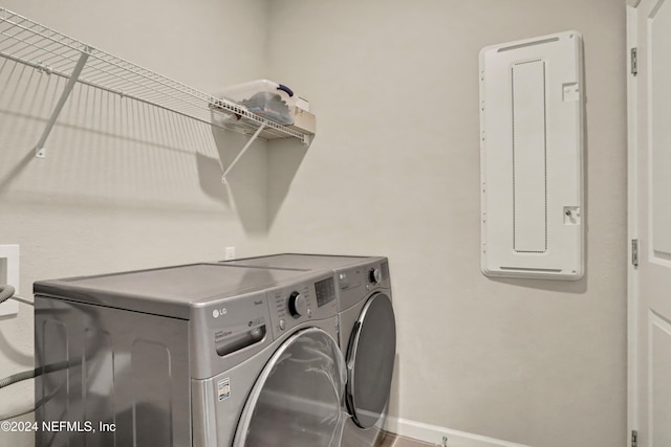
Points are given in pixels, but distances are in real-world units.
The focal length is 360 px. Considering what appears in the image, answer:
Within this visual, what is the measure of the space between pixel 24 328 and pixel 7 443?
0.34 m

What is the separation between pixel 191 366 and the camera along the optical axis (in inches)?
29.0

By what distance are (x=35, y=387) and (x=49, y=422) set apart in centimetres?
13

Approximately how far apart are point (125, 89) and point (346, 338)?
131 centimetres

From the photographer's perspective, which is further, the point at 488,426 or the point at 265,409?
the point at 488,426

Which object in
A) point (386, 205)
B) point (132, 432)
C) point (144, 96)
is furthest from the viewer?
point (386, 205)

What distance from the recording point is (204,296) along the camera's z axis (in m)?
0.83

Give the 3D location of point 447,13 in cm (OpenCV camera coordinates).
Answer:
(58, -109, 184)

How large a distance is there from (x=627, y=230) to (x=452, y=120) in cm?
90

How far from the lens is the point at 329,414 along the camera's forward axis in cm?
120

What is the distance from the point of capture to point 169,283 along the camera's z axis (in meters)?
1.08

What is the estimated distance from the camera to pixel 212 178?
1858 millimetres

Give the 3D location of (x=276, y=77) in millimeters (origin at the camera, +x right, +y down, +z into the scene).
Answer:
(-383, -943, 2299)

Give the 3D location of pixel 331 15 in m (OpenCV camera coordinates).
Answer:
(-0.02, -1.25, 2.13)

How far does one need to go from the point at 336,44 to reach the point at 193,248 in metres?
1.43

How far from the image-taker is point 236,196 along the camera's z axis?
2031 mm

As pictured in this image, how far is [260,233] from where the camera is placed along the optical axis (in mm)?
2232

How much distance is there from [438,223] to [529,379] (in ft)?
2.76

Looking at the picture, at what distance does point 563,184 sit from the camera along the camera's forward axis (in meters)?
1.57

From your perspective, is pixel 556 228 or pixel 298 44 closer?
pixel 556 228

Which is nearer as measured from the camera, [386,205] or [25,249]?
[25,249]

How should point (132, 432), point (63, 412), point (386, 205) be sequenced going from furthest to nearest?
point (386, 205)
point (63, 412)
point (132, 432)

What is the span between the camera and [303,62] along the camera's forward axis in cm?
221
